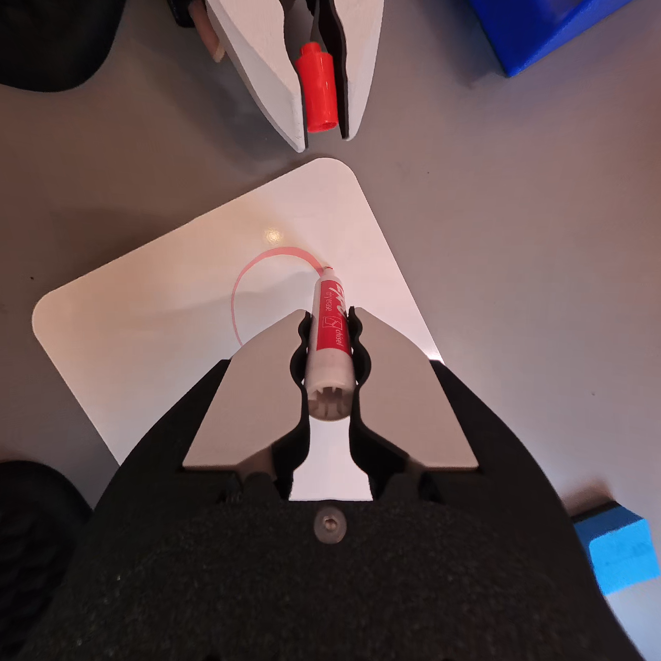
How far does the marker seen at x=331, y=334 lie from the point of view of this shot?
A) 496 millimeters
B) 50 millimeters
C) 231 millimeters
D) 107 millimeters
Answer: D
Could you work out the distance between the marker seen at x=331, y=334 and point x=42, y=194?
A) 98 millimeters
B) 210 millimeters
C) 46 millimeters
D) 22 millimeters
Answer: B
which is nearer, point x=48, y=8 or point x=324, y=83
A) point x=324, y=83
B) point x=48, y=8
Answer: A
